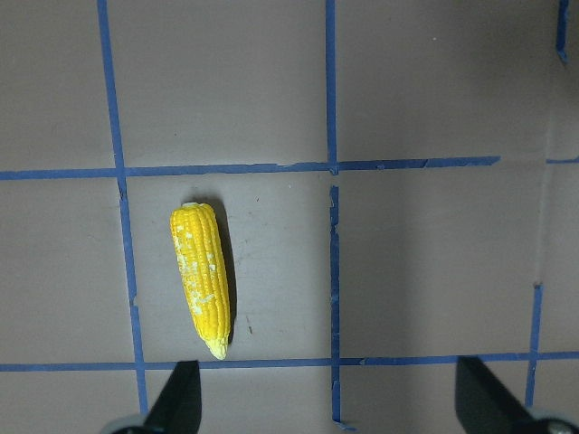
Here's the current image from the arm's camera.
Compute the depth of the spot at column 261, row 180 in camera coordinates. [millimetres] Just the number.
471
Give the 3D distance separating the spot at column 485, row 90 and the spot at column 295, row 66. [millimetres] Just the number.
205
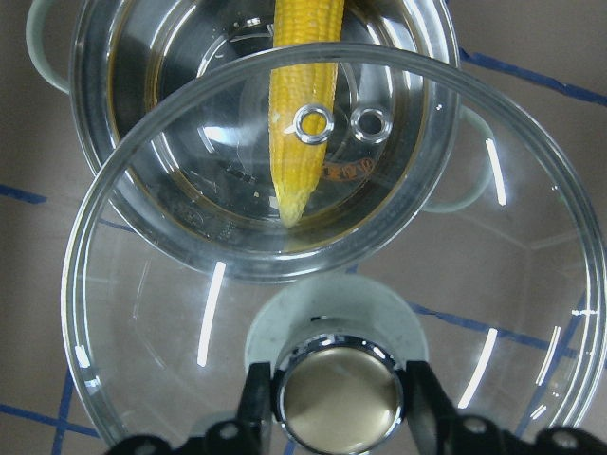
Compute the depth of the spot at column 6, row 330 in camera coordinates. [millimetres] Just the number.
450
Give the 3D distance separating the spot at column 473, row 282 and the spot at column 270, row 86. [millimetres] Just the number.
276
